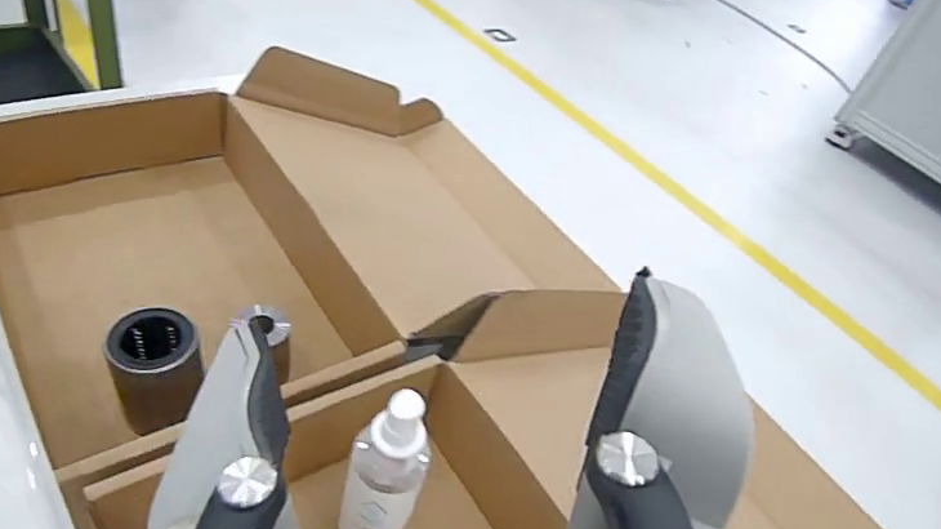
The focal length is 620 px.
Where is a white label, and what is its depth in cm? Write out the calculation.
Position in the image: (373, 516)
Edge pixels: (341, 508), (404, 525)
Span in the image = sqrt((404 - 341)^2 + (525 - 508)^2) = 65 px
Real span: about 3.5 cm
Distance = focal length * real span / span in the image = 620 * 3.5 / 65 = 33.4 cm
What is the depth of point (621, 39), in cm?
287.4
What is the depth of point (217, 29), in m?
2.004
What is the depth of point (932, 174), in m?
2.425
